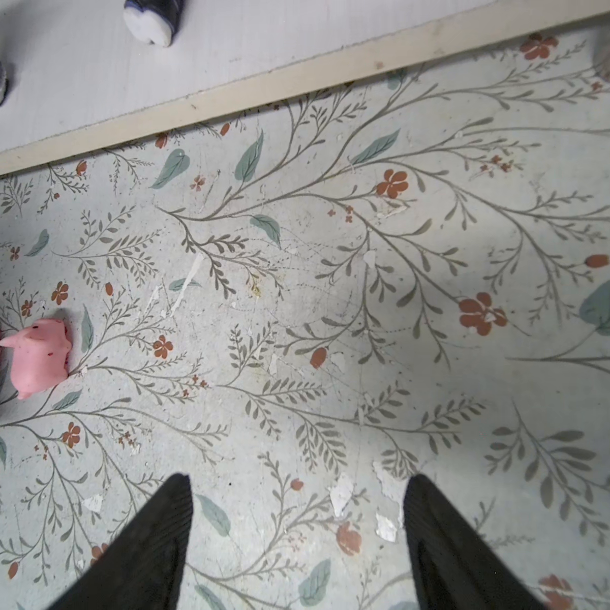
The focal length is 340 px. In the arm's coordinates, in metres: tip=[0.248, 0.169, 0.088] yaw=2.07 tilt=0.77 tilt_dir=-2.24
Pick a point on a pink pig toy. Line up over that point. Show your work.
Pink pig toy: pixel (39, 344)
Spot straight below the gripper: (352, 443)
Offset right in the image ≈ -0.195 m
Offset up in the image ≈ 0.049 m
Image right, in the arm's axes = (cos(yaw), sin(yaw)) = (cos(2.07), sin(2.07)) = (-0.479, 0.878)
Image up, in the arm's axes = (-sin(yaw), cos(yaw)) = (-0.878, -0.479)
Move = offset right × image right + offset up × image up = -0.195 × (-0.479, 0.878) + 0.049 × (-0.878, -0.479) = (0.050, -0.195) m
Goal = tip + move = (0.248, 0.169) + (0.050, -0.195) = (0.298, -0.026) m
Distance to move = √(0.050² + (-0.195)²) = 0.201 m
Lined up to begin with (within 0.02 m)? 0.201 ≥ 0.02, so no
